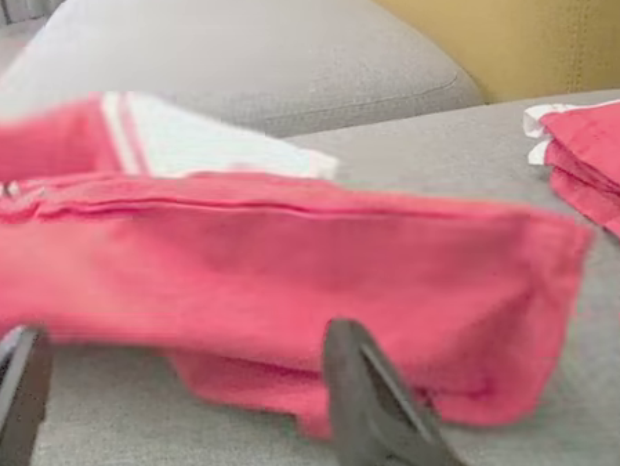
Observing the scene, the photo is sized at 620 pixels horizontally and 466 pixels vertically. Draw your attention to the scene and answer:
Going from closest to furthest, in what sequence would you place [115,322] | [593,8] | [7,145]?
[115,322] < [7,145] < [593,8]

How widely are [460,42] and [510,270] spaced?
0.616 metres

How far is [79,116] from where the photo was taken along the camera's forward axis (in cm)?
30.7

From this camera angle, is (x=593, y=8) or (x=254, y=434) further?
(x=593, y=8)

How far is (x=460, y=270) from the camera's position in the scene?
21.0 cm

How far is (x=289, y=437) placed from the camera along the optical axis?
0.216 m

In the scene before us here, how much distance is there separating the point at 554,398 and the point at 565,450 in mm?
21

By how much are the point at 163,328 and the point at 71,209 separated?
65mm

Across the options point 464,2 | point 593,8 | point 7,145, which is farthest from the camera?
point 464,2

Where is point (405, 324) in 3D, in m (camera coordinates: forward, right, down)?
(0.210, 0.028, 0.027)

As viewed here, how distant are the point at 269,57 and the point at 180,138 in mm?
422

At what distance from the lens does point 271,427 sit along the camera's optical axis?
220 mm

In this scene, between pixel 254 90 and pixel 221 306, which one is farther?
pixel 254 90

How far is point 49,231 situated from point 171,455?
0.306 feet

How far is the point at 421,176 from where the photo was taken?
38.0cm

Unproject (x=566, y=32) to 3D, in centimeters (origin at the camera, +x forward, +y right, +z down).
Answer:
(62.7, 20.8, -16.4)

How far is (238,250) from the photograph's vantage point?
222 millimetres

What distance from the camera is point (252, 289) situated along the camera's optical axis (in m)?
0.220

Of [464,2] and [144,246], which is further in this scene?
[464,2]

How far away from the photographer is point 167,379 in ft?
0.791

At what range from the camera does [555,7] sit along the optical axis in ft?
2.053

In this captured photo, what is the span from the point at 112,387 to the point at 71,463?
0.119ft

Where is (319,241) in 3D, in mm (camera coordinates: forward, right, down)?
(215, 2, 3)
